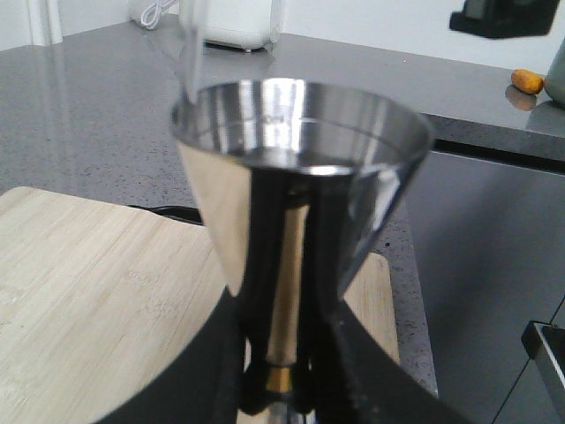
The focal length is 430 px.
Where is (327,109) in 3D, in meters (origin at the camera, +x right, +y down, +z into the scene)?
(0.011, -0.022, 0.113)

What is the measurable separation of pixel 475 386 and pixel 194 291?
917mm

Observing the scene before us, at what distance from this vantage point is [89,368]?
19.9 centimetres

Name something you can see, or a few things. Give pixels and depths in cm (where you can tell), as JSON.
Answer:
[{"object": "gold band", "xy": [278, 379]}, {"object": "white appliance", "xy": [235, 21], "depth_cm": 90.1}]

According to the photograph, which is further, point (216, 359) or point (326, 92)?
point (326, 92)

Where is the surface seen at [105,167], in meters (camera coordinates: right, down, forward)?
(-0.166, -0.025, 0.409)

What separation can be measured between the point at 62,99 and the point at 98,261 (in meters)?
0.372

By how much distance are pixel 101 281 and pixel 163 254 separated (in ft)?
0.133

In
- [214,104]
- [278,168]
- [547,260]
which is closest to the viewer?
[278,168]

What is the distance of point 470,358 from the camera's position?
36.19 inches

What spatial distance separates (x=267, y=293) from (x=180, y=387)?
0.069 ft

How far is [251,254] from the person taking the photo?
2.90 inches

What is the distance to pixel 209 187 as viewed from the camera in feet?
0.239

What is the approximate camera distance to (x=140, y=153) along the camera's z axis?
0.447 metres

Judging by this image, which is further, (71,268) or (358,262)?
(71,268)

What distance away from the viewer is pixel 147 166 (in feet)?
1.383

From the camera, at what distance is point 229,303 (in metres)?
0.092

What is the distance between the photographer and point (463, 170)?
739mm
